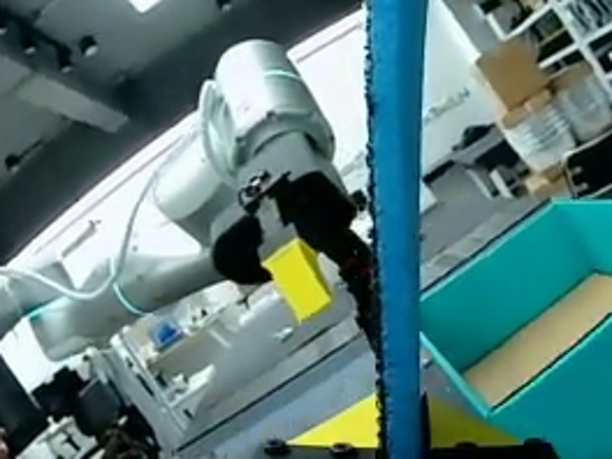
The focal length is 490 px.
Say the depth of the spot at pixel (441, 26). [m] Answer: 4.7
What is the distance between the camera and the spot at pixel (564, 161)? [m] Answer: 1.3
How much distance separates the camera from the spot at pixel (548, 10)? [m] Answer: 3.5
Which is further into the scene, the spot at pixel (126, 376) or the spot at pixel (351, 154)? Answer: spot at pixel (351, 154)
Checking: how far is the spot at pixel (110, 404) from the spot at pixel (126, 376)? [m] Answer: 0.4
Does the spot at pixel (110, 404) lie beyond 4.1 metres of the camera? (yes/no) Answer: No
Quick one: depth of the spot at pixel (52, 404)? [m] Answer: 4.8
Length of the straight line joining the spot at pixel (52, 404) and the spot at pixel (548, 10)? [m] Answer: 6.4
